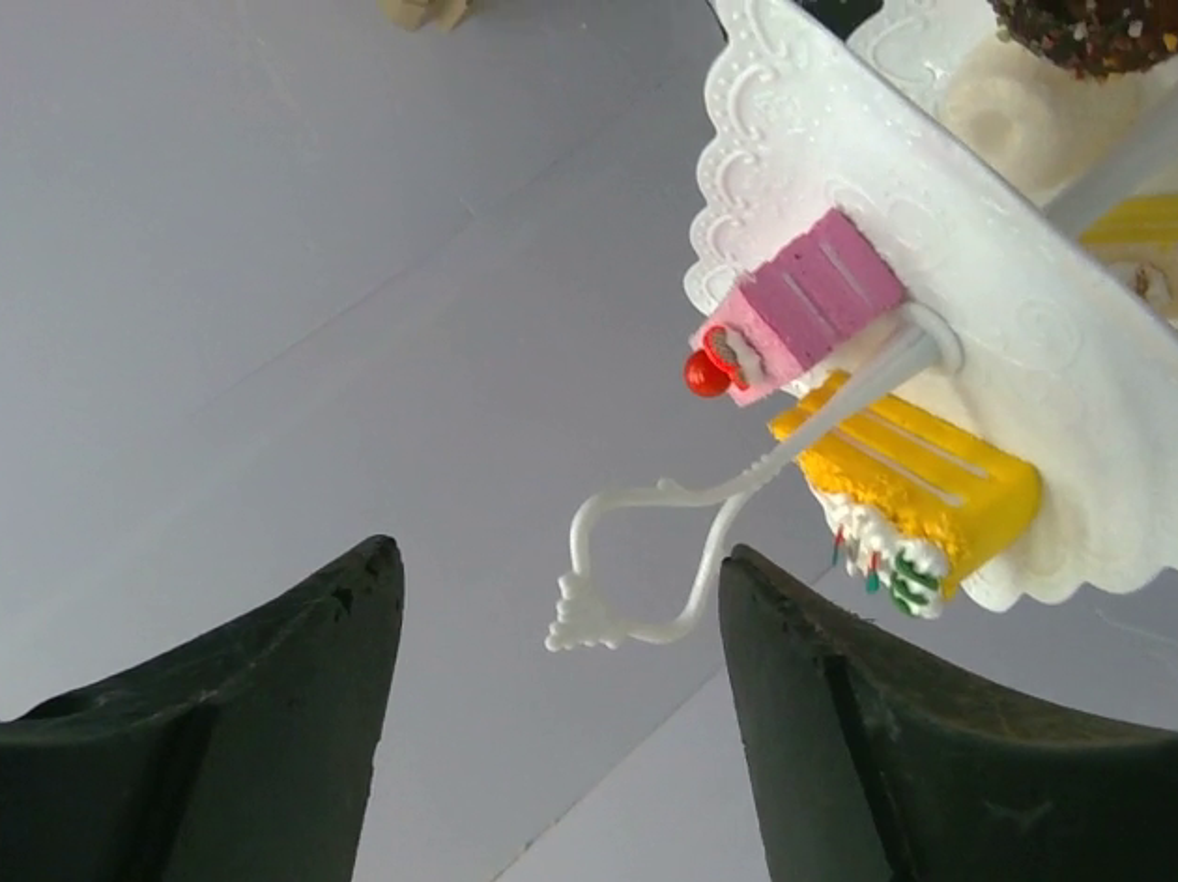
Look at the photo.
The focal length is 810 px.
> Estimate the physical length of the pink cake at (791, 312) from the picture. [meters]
0.056
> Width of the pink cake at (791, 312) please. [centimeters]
2.6
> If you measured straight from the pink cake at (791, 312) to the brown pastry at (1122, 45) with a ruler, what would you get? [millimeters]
119
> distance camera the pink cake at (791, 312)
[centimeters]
19.3
